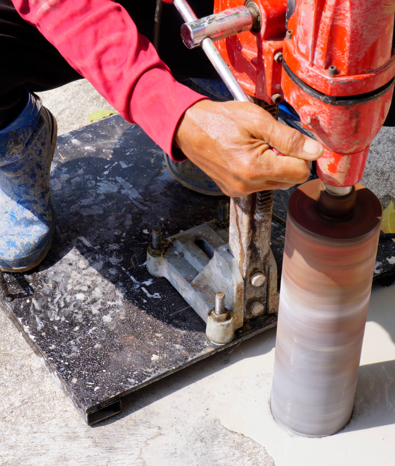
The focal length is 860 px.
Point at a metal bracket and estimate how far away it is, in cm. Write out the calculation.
Pixel: (210, 277)
Endpoints: (165, 240), (257, 315)
Span in pixels = √((257 - 165)² + (315 - 240)²) = 119 px
Physical span ≈ 21.0 cm
Depth = focal length · physical span / span in pixels = 860 · 21.0 / 119 = 151.8 cm
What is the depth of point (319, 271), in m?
1.186
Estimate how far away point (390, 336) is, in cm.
155.0
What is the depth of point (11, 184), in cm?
163.6
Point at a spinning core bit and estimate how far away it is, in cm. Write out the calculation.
Pixel: (323, 306)
Endpoints: (308, 434), (336, 196)
Span in pixels = √((336 - 308)² + (434 - 196)²) = 240 px
Physical span ≈ 34.3 cm
Depth = focal length · physical span / span in pixels = 860 · 34.3 / 240 = 122.9 cm
